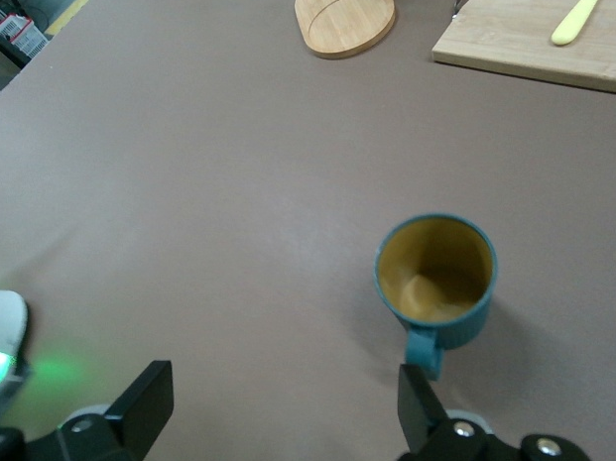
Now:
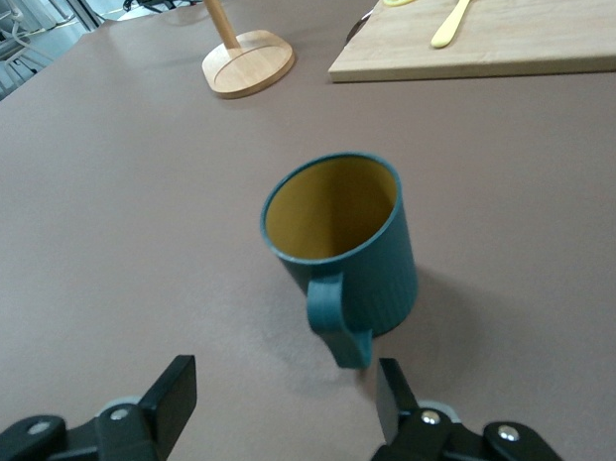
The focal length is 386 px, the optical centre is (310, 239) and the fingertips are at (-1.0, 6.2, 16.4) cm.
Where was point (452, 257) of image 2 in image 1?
[524, 293]
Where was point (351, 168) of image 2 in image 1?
[452, 226]
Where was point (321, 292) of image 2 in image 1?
[418, 342]
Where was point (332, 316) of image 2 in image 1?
[425, 361]
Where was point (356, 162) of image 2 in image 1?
[457, 225]
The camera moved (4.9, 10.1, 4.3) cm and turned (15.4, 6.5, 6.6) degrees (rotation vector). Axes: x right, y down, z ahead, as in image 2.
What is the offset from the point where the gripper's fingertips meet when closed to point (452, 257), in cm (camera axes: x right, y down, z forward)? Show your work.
Same point in image 1: (524, 293)
Lens distortion: small
Without the rotation = (524, 293) rotated by (-15.4, -6.5, -6.6) degrees = (492, 375)
Parallax in y = 375 - 257 = 118 px
Pixels from centre = 375 - 239 = 136 px
Depth = (focal length * move down - pixels from centre * move ahead) / parallax = (386 * 10.1 - 136 * 4.3) / 118 = (3898.6 - 584.8) / 118 = 3313.8 / 118 = 28.1 cm
Right of the camera = (x - centre x) * depth / focal length = (452 - 310) * 28.1 / 386 = 10.3 cm
Down from the camera = (y - centre y) * depth / focal length = (257 - 239) * 28.1 / 386 = 1.3 cm
Offset = (right, down, depth) - fingertips = (10.3, 1.3, 28.1) - (-1.0, 6.2, 16.4) = (11.3, -4.9, 11.7) cm
Between the fingers? no
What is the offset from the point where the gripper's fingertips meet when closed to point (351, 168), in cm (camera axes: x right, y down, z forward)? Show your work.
Same point in image 1: (452, 226)
Lens distortion: small
Without the rotation = (452, 226) rotated by (-15.4, -6.5, -6.6) degrees = (410, 316)
Parallax in y = 316 - 168 = 148 px
Pixels from centre = 316 - 239 = 77 px
Depth = (focal length * move down - pixels from centre * move ahead) / parallax = (386 * 10.1 - 77 * 4.3) / 148 = (3898.6 - 331.1) / 148 = 3567.5 / 148 = 24.1 cm
Right of the camera = (x - centre x) * depth / focal length = (351 - 310) * 24.1 / 386 = 2.6 cm
Down from the camera = (y - centre y) * depth / focal length = (168 - 239) * 24.1 / 386 = -4.4 cm
Offset = (right, down, depth) - fingertips = (2.6, -4.4, 24.1) - (-1.0, 6.2, 16.4) = (3.6, -10.6, 7.7) cm
Between the fingers? no
